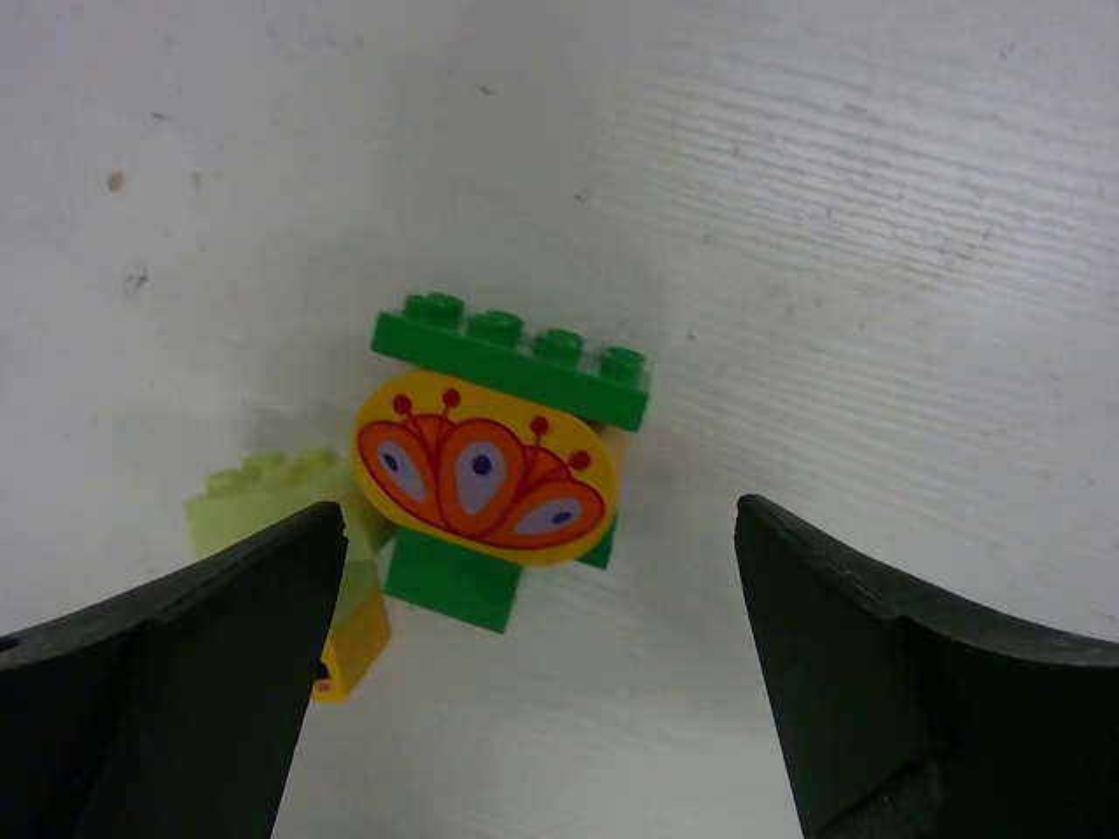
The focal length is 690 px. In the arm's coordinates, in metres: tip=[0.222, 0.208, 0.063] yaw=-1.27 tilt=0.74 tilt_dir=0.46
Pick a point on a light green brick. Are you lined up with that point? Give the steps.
Light green brick: pixel (271, 499)
Spot straight below the gripper: (544, 505)
Error right in the picture ≈ -0.067 m
Error up in the picture ≈ 0.000 m
Picture right, in the arm's axes = (cos(yaw), sin(yaw)) = (cos(-1.27), sin(-1.27)) = (0.296, -0.955)
Picture up, in the arm's axes = (-sin(yaw), cos(yaw)) = (0.955, 0.296)
Move = error right × picture right + error up × picture up = -0.067 × (0.296, -0.955) + 0.000 × (0.955, 0.296) = (-0.020, 0.064) m
Goal = tip + move = (0.222, 0.208) + (-0.020, 0.064) = (0.202, 0.272) m
Length of the move = √((-0.020)² + 0.064²) = 0.067 m
Lined up (within 0.02 m)? 0.067 ≥ 0.02, so no
